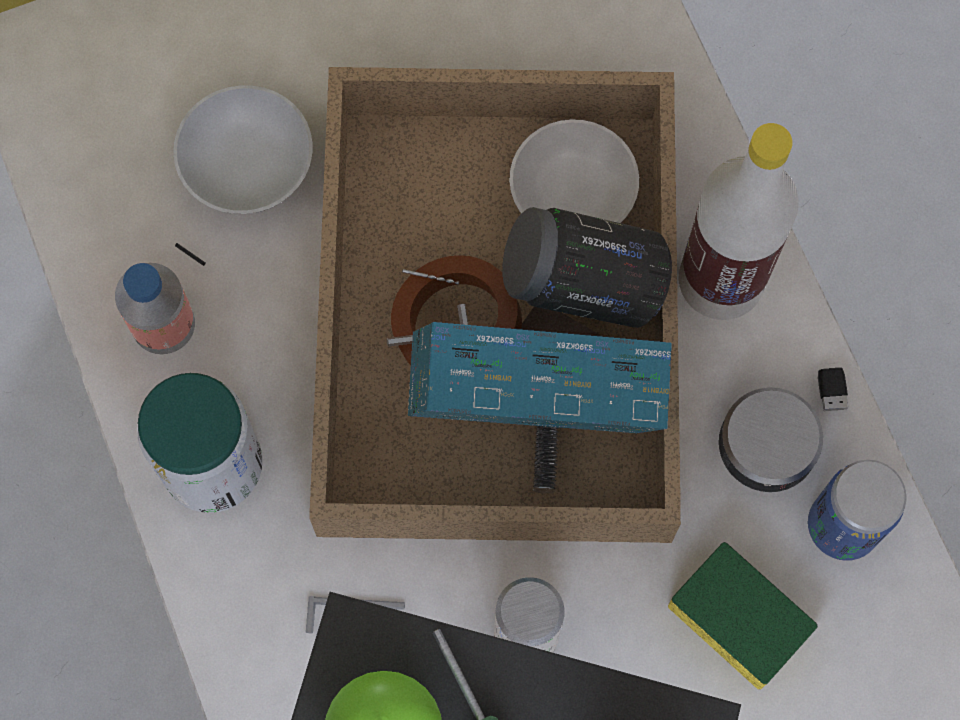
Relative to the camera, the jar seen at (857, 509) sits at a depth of 1.51 m.
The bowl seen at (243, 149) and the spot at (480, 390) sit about 0.37 m from each other.
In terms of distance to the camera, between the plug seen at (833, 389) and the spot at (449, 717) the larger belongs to the plug seen at (833, 389).
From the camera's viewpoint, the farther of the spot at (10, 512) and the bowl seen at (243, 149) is the spot at (10, 512).
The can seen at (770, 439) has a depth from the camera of 1.61 m.
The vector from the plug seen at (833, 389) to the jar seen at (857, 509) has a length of 0.17 m.
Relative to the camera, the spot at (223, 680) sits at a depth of 1.59 m.
